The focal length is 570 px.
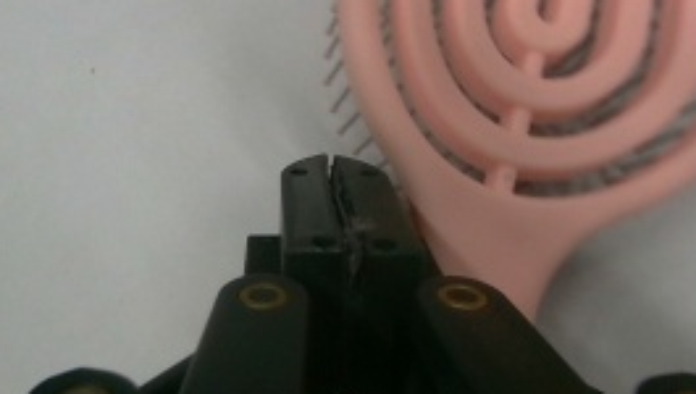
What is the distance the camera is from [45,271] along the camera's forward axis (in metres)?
0.118

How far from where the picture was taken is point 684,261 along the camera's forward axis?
0.118m

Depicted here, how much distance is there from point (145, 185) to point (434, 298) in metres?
0.077

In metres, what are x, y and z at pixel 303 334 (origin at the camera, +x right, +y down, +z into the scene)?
(-0.005, 0.015, 0.064)

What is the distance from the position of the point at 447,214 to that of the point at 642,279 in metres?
0.054

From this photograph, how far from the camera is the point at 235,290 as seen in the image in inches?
2.81

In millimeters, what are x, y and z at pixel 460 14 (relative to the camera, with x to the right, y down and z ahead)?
(16, -26, 84)

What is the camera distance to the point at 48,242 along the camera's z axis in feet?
0.392

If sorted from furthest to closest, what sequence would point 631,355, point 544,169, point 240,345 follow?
1. point 631,355
2. point 544,169
3. point 240,345

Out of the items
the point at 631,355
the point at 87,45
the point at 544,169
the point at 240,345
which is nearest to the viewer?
the point at 240,345

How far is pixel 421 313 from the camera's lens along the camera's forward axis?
0.070 meters

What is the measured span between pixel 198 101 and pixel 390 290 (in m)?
0.075

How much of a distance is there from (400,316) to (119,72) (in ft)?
0.311

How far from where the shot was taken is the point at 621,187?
0.285ft

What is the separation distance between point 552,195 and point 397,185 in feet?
0.074

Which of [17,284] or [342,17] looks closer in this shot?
[342,17]

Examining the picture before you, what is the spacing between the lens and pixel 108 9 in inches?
5.40

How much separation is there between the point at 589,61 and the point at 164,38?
3.66 inches

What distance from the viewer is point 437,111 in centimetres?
8.4

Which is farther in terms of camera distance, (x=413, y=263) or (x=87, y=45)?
(x=87, y=45)

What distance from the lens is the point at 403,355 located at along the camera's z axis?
0.252ft

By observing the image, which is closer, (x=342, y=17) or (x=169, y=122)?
(x=342, y=17)

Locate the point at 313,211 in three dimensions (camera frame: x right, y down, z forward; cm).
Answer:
(-0.5, 0.2, 8.3)
